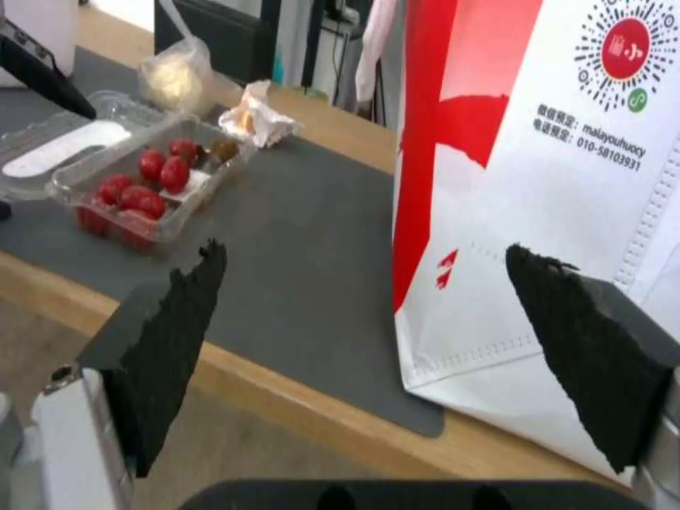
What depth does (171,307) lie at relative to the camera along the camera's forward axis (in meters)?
0.086

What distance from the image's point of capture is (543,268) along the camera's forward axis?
0.102m

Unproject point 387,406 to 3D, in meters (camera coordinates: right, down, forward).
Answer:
(0.035, 0.083, 0.251)

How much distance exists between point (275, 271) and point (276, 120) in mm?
237

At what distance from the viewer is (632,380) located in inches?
2.95

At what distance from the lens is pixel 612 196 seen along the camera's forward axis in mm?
182

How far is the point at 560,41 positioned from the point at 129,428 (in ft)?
0.706

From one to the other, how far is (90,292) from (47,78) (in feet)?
0.357

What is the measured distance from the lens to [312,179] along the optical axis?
47.2 cm

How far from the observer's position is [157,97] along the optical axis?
1.561 ft

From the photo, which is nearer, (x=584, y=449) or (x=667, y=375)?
(x=667, y=375)

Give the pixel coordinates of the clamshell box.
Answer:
(135,185)

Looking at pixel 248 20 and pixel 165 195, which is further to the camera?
pixel 248 20

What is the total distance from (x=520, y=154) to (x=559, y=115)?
2.3 centimetres

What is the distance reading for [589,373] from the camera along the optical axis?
0.086m

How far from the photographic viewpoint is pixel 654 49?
16.4 cm

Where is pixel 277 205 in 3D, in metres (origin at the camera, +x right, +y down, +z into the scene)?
(-0.071, -0.043, 0.397)

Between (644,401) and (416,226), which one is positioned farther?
(416,226)

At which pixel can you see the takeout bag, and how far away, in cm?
[539,176], 18.8 cm
